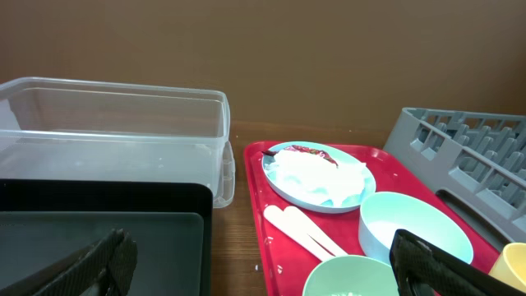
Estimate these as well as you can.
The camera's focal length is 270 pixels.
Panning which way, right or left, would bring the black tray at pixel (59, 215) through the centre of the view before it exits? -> left
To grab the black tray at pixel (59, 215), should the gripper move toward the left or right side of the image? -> left
